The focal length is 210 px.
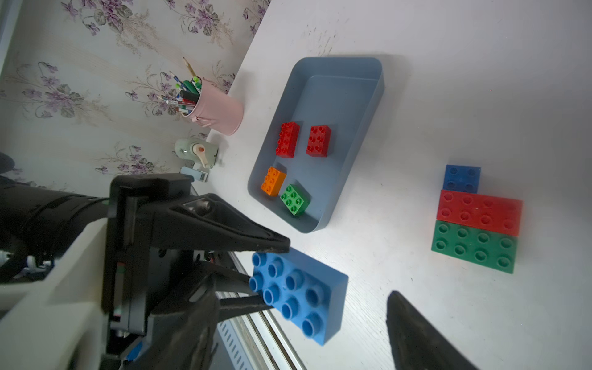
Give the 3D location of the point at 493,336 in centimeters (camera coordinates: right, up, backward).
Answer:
(19.8, -14.4, -21.0)

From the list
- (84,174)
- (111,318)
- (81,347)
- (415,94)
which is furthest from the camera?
(84,174)

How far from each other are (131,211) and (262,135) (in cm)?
38.4

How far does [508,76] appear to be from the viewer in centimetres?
24.3

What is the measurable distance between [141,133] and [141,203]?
0.599 metres

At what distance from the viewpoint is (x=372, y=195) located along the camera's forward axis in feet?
1.010

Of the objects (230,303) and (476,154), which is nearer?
(230,303)

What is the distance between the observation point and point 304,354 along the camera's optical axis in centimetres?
32.2

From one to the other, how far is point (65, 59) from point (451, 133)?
0.739 meters

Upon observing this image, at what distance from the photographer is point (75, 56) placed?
17.70 inches

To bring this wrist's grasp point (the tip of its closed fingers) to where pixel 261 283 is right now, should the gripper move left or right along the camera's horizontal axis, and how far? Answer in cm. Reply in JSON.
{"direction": "left", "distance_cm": 2.6}

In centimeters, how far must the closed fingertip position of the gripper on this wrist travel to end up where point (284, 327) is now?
31.2

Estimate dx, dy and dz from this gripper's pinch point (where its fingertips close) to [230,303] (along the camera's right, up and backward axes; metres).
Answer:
(-0.048, -0.027, -0.049)

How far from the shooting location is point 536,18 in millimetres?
239

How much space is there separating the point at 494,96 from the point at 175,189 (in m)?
0.349

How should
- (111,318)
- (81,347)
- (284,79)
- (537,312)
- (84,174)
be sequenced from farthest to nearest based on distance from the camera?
(84,174) > (284,79) > (537,312) > (111,318) > (81,347)

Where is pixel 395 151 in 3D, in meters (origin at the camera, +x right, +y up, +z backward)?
(0.141, 0.044, -0.302)

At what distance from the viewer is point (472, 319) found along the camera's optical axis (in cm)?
22.1

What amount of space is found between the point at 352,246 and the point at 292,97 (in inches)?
11.57

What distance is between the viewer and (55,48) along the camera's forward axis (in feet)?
1.400

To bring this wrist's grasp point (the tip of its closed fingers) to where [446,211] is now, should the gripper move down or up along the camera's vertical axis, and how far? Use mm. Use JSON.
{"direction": "up", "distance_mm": 23}

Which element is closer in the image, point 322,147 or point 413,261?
point 413,261

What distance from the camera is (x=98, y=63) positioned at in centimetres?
47.4

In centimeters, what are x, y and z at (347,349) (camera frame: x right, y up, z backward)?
(6.8, -21.4, -28.7)

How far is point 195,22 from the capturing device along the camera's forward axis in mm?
551

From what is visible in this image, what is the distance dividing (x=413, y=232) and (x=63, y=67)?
0.737m

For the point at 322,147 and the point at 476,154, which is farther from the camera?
the point at 322,147
